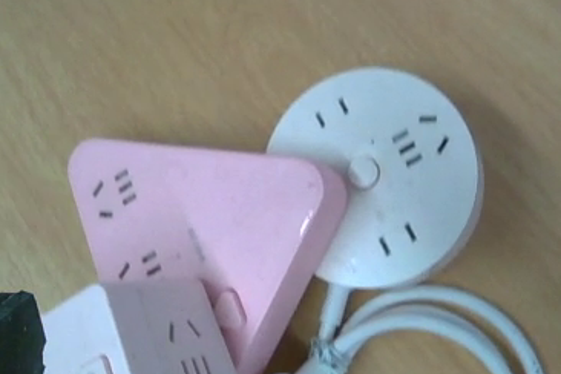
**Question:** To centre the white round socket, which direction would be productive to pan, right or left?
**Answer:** Right.

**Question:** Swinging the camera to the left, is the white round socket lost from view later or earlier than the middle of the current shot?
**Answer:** Earlier.

